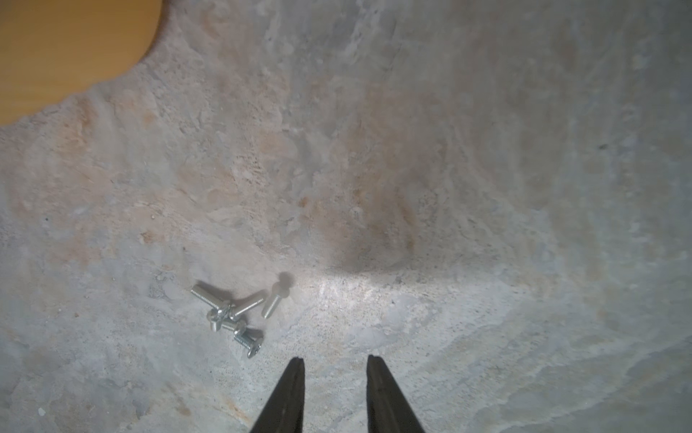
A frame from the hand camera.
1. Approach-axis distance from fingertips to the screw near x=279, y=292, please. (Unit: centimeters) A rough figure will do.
5 centimeters
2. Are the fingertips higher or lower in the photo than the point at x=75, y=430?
Higher
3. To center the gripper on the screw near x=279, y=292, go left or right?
Left
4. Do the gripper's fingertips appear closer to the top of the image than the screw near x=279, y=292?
No
